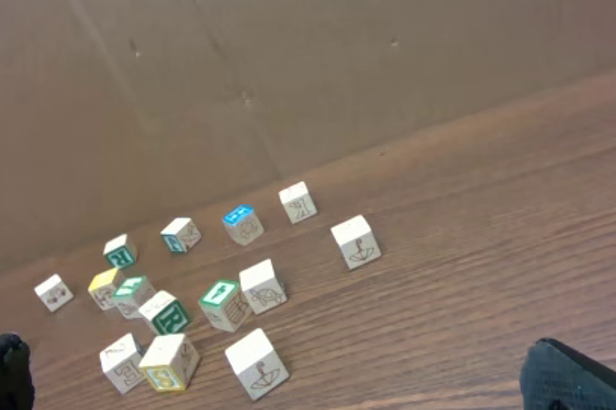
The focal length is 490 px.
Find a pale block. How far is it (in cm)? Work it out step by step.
Location: (261, 372)
Edge pixels: (241, 339), (271, 387)
Size in the image = sqrt((271 - 241)^2 + (387 - 339)^2) = 57 px
Physical size: about 3.9 cm
Distance = focal length * physical size / size in the image = 490 * 3.9 / 57 = 33.5 cm
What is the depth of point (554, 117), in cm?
49.7
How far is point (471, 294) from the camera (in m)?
0.341
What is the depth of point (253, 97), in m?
0.609
